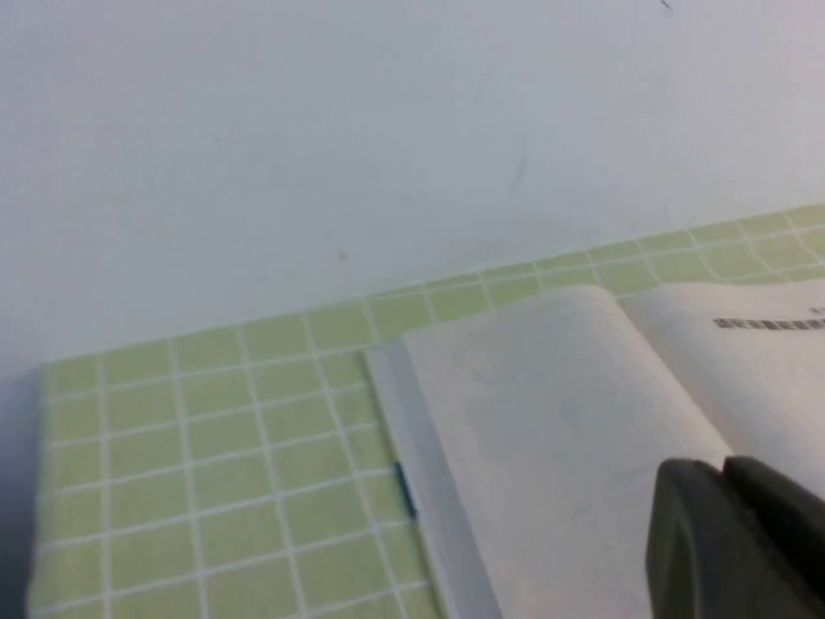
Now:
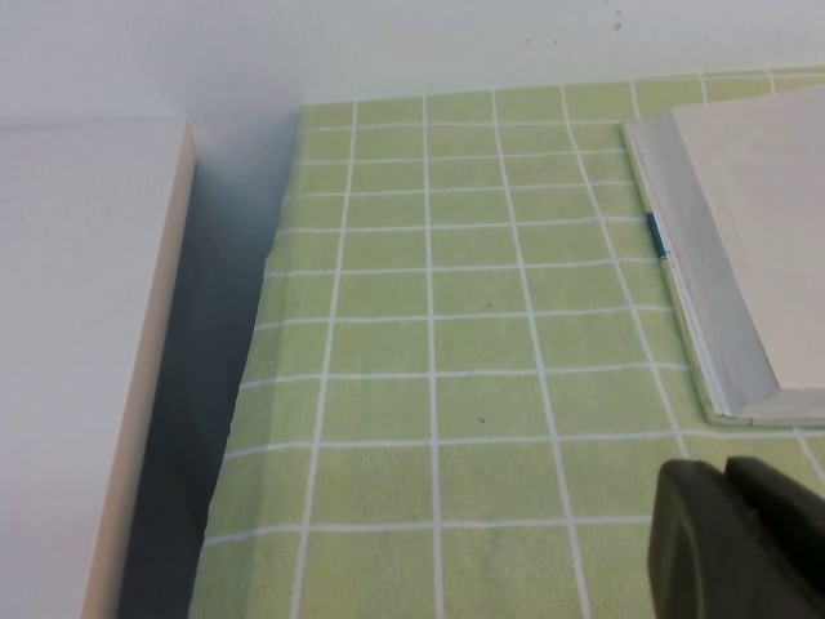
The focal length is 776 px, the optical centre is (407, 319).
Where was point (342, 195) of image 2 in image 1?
[99, 485]
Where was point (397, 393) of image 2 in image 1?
out of view
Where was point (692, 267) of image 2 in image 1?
[440, 526]
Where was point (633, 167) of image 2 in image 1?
[378, 405]
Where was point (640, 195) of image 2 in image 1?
[387, 439]
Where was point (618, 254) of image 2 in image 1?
[376, 519]
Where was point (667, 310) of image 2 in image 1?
[425, 584]
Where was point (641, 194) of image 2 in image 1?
[388, 438]
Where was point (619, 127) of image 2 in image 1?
[360, 354]
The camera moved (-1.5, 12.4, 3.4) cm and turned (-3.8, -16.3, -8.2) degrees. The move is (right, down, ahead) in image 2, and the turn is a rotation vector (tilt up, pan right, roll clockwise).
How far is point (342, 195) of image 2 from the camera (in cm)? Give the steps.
Match in image 1: (99, 485)
Lens distortion: small
Without the rotation = (99, 485) rotated by (3.8, 16.3, 8.2) degrees = (321, 395)
Parallax in y = 395 - 195 = 200 px
Pixels from centre = 395 - 319 = 76 px
Depth = (focal length * move down - pixels from centre * move ahead) / parallax = (776 * 12.4 - 76 * 3.4) / 200 = (9622.4 - 258.4) / 200 = 9364 / 200 = 46.8 cm
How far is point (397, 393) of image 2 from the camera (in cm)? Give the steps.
Match in image 1: out of view, so can't triangulate
Depth: about 33.4 cm
